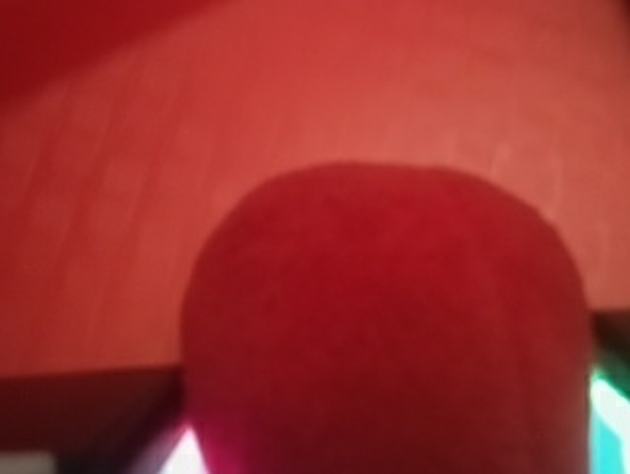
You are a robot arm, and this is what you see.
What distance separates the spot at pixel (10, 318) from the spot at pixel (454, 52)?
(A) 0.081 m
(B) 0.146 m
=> (A) 0.081 m
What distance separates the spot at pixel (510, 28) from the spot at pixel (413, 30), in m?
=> 0.017 m
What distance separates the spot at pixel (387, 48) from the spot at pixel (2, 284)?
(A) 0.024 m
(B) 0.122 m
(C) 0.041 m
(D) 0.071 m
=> (D) 0.071 m
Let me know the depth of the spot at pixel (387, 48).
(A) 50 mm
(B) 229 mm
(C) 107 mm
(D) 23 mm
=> (C) 107 mm
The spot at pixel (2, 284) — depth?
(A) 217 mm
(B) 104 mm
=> (B) 104 mm
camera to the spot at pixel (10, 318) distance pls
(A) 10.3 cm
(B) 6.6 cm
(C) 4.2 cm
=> (A) 10.3 cm
